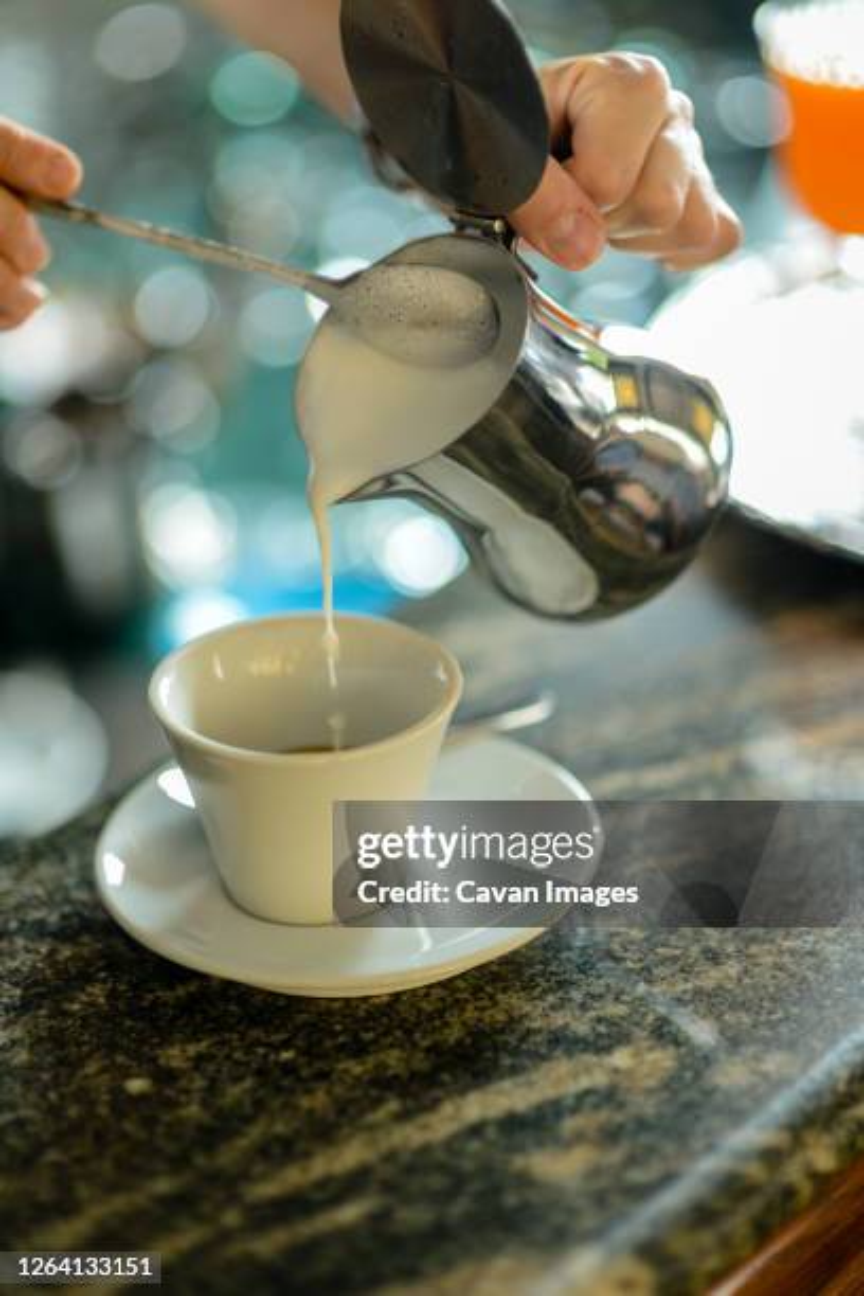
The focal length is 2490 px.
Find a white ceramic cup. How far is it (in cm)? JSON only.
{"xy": [291, 714], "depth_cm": 75.8}
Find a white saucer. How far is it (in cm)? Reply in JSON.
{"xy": [278, 954], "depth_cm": 69.1}
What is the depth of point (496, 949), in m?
0.687
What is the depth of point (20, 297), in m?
0.810
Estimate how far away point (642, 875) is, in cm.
74.3
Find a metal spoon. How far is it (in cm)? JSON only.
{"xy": [361, 297], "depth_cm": 72.6}
